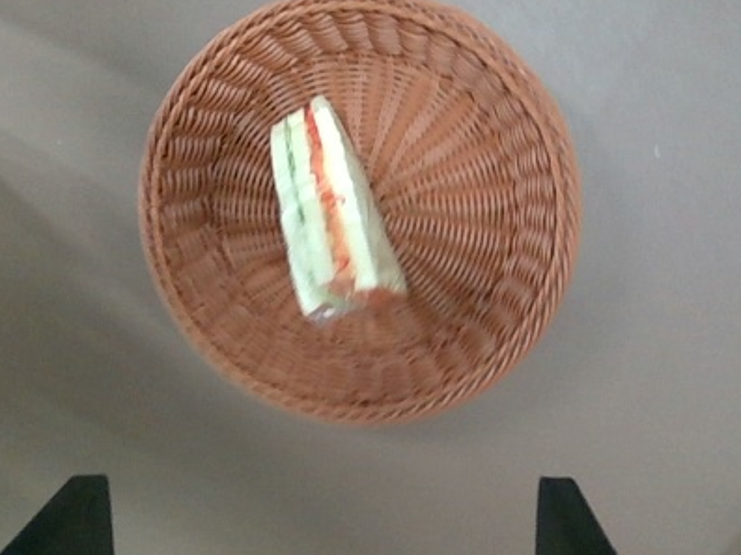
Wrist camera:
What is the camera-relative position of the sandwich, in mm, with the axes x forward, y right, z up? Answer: (438, -33, 25)
